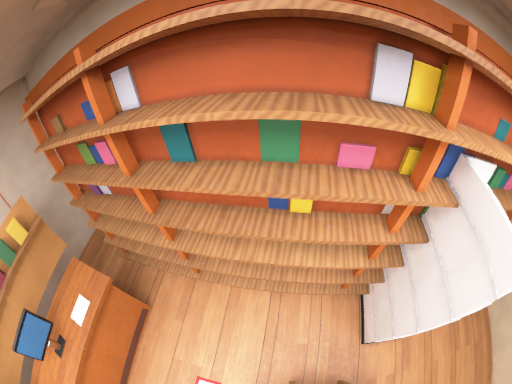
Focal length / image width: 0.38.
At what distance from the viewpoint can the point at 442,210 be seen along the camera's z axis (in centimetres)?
88.9

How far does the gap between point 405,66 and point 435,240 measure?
1.136 m

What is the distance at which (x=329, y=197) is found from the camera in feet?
2.865

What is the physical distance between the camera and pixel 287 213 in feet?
4.332

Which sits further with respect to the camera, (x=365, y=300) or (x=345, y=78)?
(x=365, y=300)

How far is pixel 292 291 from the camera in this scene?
6.595 ft

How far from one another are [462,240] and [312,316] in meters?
1.870

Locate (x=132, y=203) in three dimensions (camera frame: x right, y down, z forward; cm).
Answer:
(-110.6, 10.3, 151.0)

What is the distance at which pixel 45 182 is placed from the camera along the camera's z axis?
1.921 meters

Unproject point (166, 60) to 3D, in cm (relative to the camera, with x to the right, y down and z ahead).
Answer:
(-43.3, -63.6, 72.8)

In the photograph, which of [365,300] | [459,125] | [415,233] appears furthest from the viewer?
[365,300]

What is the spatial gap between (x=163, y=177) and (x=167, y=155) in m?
0.181

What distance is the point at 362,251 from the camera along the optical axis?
1449mm

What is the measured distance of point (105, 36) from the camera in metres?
0.806

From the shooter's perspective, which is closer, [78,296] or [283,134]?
[283,134]

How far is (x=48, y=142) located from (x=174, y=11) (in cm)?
157.8

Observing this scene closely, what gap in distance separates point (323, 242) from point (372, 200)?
0.442m

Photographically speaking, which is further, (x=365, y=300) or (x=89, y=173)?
(x=365, y=300)

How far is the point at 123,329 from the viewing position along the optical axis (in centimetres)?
151.9

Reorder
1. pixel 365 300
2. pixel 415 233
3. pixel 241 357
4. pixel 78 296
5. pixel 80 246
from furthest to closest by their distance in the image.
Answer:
pixel 80 246
pixel 365 300
pixel 241 357
pixel 78 296
pixel 415 233

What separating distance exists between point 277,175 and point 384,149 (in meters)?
0.611

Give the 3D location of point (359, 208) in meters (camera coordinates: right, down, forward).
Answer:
(0.717, 0.114, 1.223)

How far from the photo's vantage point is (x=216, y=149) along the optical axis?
108.0 cm
